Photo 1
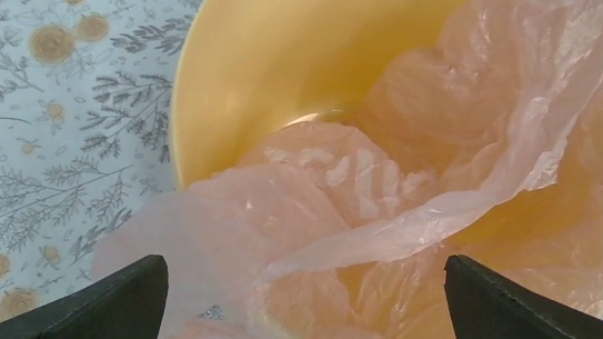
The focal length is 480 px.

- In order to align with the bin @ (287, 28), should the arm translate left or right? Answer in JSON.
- {"estimate": "left"}
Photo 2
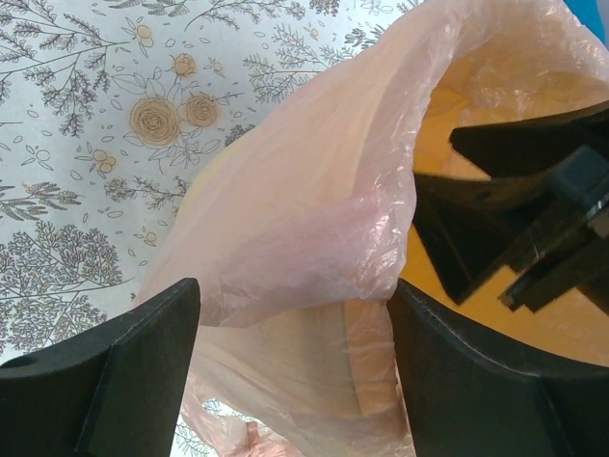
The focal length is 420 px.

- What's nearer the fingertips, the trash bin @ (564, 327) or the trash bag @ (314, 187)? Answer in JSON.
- {"estimate": "trash bag"}
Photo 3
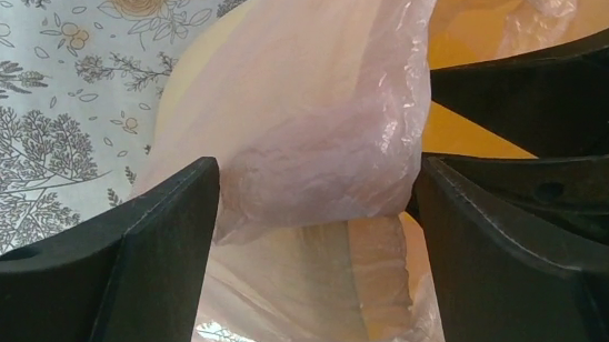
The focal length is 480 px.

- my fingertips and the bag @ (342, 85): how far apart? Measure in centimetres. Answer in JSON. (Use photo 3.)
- {"estimate_cm": 3.4}
